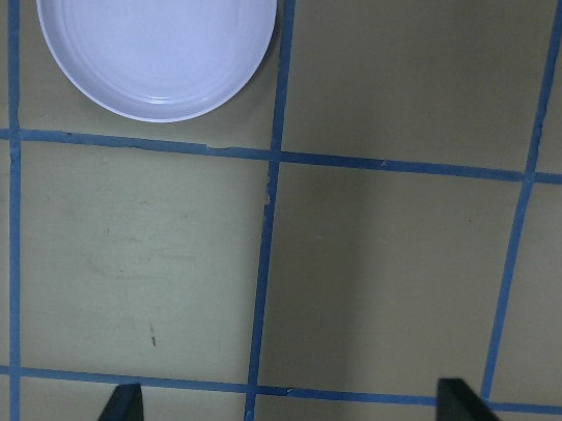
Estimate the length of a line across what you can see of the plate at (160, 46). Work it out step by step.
Real size ≈ 18.6 cm
Edge pixels: (49, 45), (268, 45)
Size in the image = 268 - 49 = 219 px
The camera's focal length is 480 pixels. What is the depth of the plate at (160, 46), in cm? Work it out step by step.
Distance = focal length × real size / size in the image = 480 × 18.6 / 219 = 40.8 cm
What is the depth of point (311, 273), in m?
0.474
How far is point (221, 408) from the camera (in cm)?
50.0
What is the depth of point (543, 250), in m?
0.470
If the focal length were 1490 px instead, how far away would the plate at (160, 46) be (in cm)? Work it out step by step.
Distance = focal length × real size / size in the image = 1490 × 18.6 / 219 = 126.5 cm
